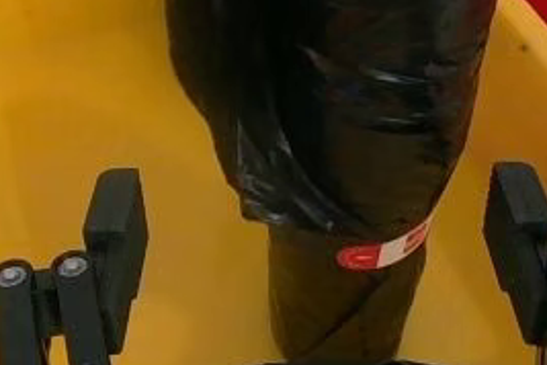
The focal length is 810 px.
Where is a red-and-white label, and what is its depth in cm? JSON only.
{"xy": [384, 251], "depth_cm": 17.6}
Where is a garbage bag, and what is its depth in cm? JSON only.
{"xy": [355, 27], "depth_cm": 13.0}
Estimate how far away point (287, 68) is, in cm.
14.3
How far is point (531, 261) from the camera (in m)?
0.150
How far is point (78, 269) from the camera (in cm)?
14.6
